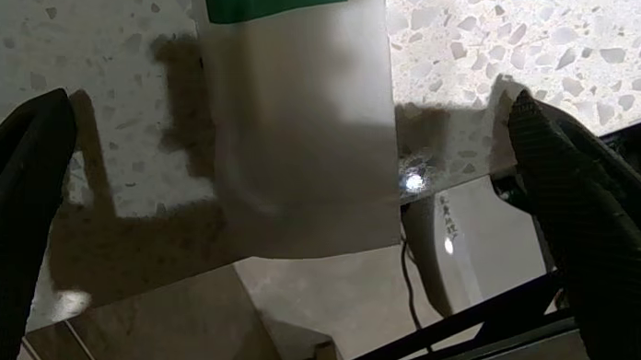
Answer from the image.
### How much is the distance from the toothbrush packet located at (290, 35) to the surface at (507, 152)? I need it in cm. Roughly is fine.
6 cm

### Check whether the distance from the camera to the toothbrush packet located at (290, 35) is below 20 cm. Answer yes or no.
Yes

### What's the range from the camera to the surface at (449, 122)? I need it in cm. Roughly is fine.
14 cm

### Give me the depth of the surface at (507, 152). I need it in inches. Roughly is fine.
6 in

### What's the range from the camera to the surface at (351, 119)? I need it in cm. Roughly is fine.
13 cm

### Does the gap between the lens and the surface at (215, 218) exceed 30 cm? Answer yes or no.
No

